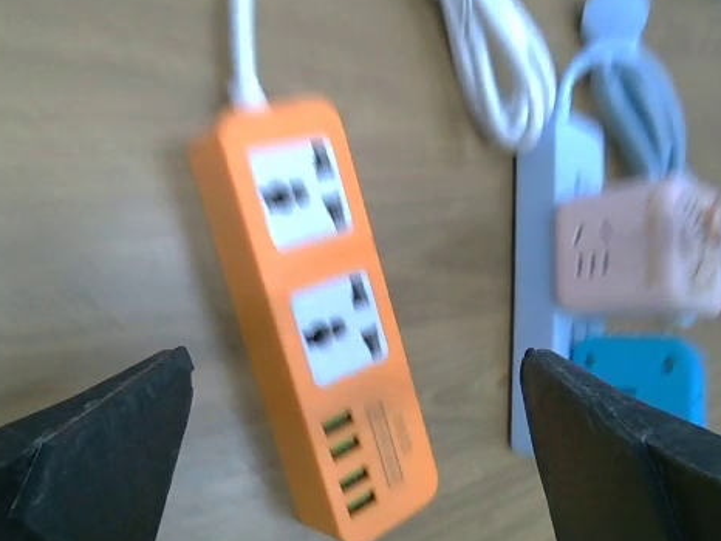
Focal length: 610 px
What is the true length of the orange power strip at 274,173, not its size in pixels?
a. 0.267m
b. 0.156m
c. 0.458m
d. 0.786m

b.

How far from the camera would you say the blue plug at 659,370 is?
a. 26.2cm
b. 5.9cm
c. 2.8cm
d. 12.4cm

a.

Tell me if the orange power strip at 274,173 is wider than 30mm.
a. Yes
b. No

a.

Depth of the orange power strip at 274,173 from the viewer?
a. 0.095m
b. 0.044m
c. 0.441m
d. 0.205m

d.

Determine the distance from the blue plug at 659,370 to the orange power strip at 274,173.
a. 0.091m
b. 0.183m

b.

